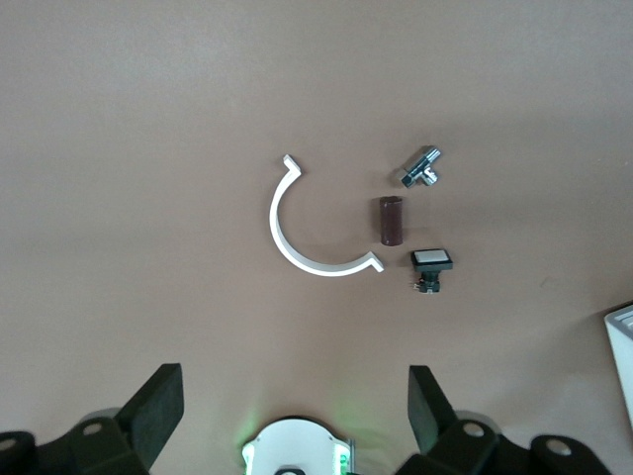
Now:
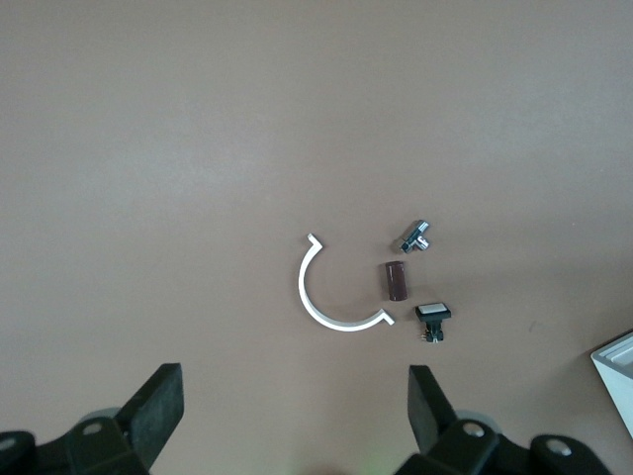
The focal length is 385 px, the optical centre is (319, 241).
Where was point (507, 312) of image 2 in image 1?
[519, 264]
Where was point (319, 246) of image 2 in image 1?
[298, 173]
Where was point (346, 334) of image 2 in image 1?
[326, 280]
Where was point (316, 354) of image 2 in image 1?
[289, 297]
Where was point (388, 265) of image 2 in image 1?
[383, 202]
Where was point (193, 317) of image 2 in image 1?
[144, 248]
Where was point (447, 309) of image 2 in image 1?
[449, 258]
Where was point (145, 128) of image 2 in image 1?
out of view
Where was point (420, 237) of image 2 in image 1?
[428, 169]
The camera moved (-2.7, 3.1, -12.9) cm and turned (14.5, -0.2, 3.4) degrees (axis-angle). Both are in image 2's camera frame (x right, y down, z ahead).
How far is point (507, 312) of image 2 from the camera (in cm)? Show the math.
Match in image 1: (519, 264)
Lens distortion: small
Without the rotation = (519, 264) rotated by (-14.5, 0.2, -3.4) degrees = (534, 353)
Shift in y = 353 - 312 = 41 px
Pixels from centre = 353 - 241 = 112 px
Depth = (focal length * move down - pixels from centre * move ahead) / shift = (385 * 3.1 - 112 * (-12.9)) / 41 = (1193.5 - (-1444.8)) / 41 = 2638.3 / 41 = 64.3 cm
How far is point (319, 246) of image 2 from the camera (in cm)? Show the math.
Match in image 1: (298, 173)
Lens distortion: small
Without the rotation = (298, 173) rotated by (-14.5, 0.2, -3.4) degrees = (299, 272)
Shift in y = 272 - 246 = 26 px
Pixels from centre = 272 - 241 = 31 px
Depth = (focal length * move down - pixels from centre * move ahead) / shift = (385 * 3.1 - 31 * (-12.9)) / 26 = (1193.5 - (-399.9)) / 26 = 1593.4 / 26 = 61.3 cm
